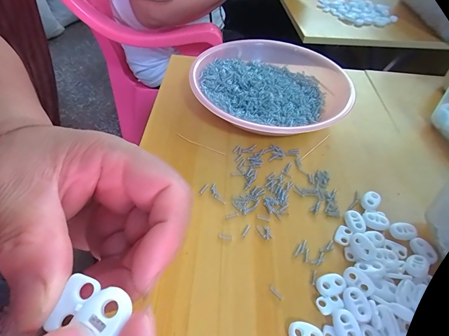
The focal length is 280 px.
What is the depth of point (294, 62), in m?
0.331
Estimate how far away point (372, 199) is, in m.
0.257
